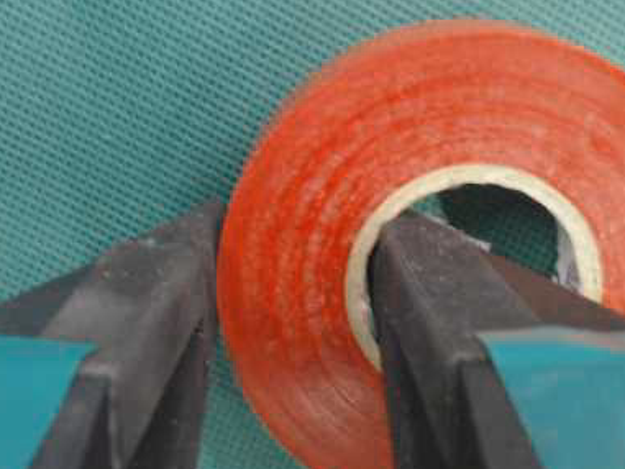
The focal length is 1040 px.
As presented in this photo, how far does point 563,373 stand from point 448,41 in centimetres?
5.5

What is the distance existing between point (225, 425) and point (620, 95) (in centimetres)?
8.6

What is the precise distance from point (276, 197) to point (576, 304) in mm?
43

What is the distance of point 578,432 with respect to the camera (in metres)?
0.08

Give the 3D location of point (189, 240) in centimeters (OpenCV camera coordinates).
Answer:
(-1.6, 0.1, 13.4)

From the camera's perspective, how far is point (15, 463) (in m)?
0.07

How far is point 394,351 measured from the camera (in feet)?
0.41

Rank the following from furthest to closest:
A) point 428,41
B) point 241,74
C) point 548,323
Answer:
point 241,74
point 428,41
point 548,323

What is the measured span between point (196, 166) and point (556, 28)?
0.197ft

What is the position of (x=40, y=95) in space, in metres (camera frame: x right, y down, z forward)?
(-0.042, -0.022, 0.160)

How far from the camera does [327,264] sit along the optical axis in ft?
0.45

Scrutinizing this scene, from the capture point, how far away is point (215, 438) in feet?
0.58

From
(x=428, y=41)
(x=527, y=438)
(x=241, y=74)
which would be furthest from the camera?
(x=241, y=74)

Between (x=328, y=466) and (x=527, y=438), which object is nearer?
(x=527, y=438)

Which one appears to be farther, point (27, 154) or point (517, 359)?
point (27, 154)

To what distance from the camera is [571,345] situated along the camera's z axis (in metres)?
0.09

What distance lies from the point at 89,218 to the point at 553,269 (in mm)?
74

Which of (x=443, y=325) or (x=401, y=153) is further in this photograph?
(x=401, y=153)

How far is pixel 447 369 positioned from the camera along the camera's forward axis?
0.303 feet

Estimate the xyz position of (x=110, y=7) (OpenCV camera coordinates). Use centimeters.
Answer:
(-3.1, -3.5, 15.7)

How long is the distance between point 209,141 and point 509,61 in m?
0.05

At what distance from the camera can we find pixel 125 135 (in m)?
0.16

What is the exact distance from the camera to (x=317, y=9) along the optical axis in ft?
0.52
